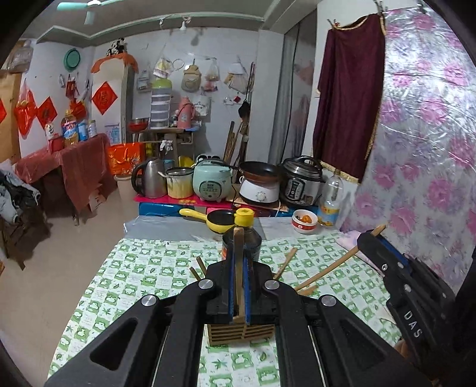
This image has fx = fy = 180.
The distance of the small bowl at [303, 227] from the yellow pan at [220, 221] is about 34.7 centimeters.
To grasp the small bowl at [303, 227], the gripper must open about 11.5 centimeters.
